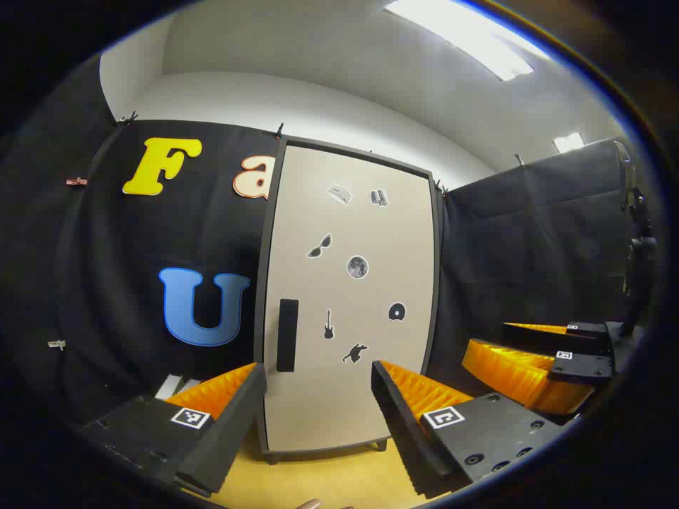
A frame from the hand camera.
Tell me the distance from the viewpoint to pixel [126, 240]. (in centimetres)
54 centimetres.
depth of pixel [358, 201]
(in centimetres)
46 centimetres.
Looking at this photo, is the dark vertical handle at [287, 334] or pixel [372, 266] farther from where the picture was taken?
Pixel [372, 266].
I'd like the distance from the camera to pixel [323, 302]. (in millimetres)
403 millimetres.
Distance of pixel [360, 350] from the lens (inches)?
16 inches.
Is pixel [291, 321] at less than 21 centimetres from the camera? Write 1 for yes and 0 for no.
0
